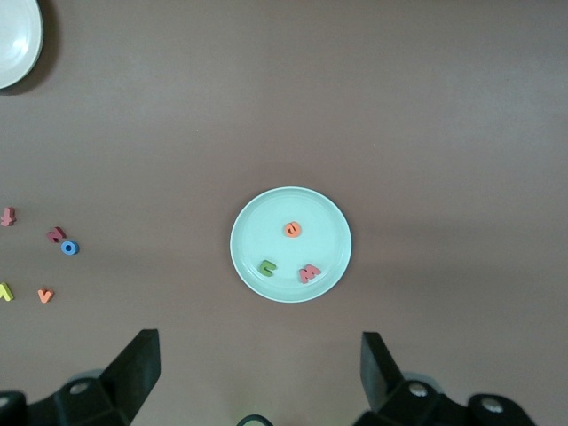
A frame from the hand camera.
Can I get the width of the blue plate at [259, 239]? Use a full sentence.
The true width of the blue plate at [259, 239] is 199 mm.
